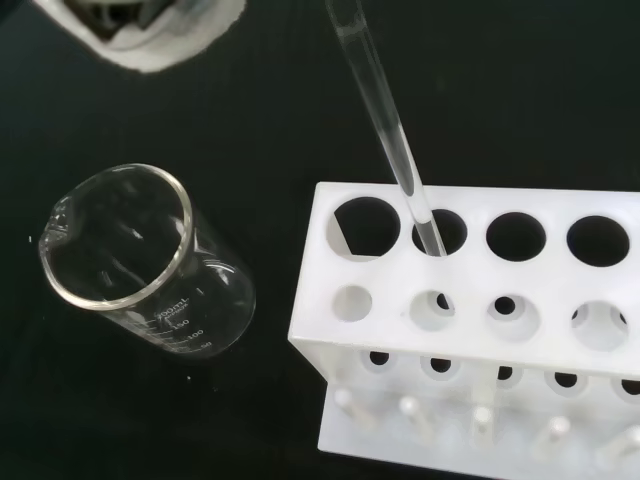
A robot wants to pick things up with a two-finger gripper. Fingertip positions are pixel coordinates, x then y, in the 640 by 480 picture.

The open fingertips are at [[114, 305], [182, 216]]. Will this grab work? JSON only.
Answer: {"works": false, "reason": "too_narrow"}

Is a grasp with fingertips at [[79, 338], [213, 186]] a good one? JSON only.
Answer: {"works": true}

